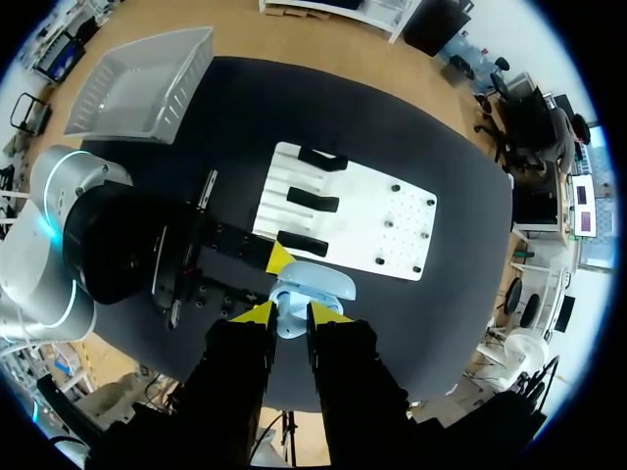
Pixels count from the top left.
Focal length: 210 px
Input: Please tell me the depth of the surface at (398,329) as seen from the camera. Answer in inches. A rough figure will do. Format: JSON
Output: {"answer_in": 13}
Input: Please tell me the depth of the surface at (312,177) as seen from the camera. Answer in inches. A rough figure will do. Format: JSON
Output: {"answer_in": 12}
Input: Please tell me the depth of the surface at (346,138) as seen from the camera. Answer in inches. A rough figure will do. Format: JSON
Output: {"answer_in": 12}
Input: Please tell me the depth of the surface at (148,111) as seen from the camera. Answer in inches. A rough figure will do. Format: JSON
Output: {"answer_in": 11}
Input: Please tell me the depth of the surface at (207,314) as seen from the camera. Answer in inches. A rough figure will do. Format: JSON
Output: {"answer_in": 12}
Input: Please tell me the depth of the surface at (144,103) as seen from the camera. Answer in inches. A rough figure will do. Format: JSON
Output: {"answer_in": 11}
